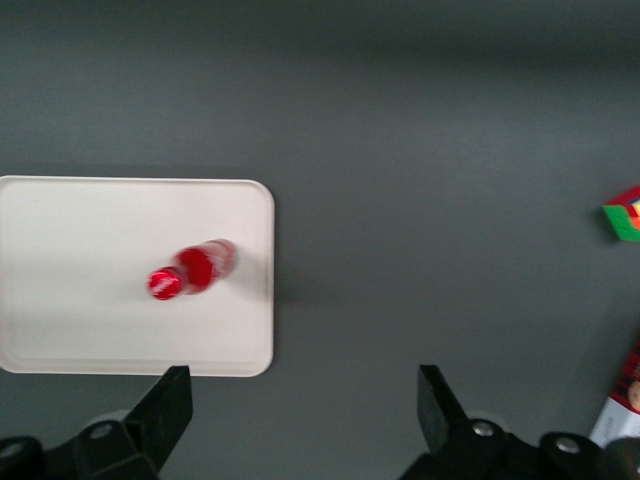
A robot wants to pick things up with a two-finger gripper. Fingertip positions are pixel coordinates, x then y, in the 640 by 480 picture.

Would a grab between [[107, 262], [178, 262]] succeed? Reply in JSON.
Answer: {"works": false, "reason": "finger_hits_object"}

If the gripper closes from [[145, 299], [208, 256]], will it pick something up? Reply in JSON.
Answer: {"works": true}

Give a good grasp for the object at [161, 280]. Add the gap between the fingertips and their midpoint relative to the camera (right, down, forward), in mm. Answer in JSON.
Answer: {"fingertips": [[179, 243], [181, 312]], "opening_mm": 69, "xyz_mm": [-143, 38, 381]}

